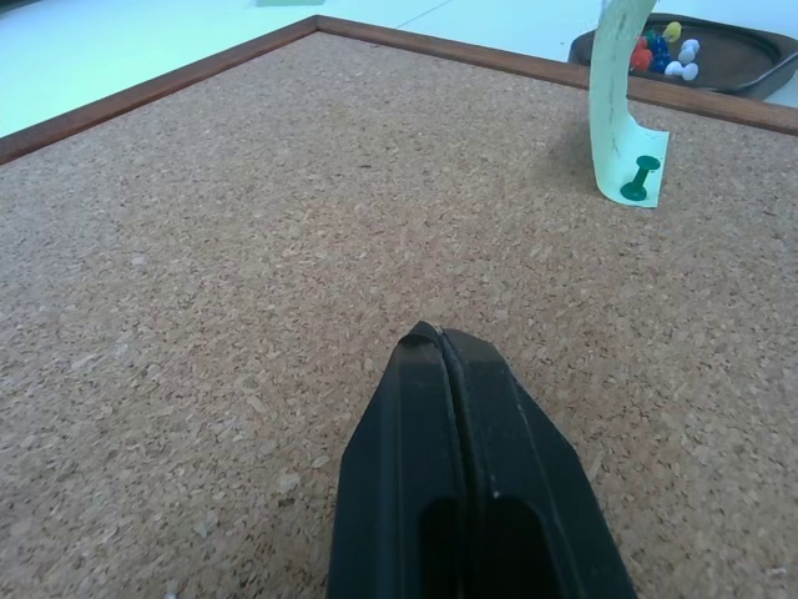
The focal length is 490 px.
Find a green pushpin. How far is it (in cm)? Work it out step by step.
Position in the image: (632, 190)
Edges: (630, 200), (651, 156)
Apparent size = sqrt((651 - 630)**2 + (200 - 156)**2) = 49 px
Physical size ~ 1.4 cm
Depth = focal length * physical size / apparent size = 490 * 1.4 / 49 = 14.0 cm
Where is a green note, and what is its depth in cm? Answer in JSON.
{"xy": [619, 140], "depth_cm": 16.2}
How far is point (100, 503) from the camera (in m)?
0.092
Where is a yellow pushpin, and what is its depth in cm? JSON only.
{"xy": [671, 34], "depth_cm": 25.0}
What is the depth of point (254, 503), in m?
0.091
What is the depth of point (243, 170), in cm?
17.4
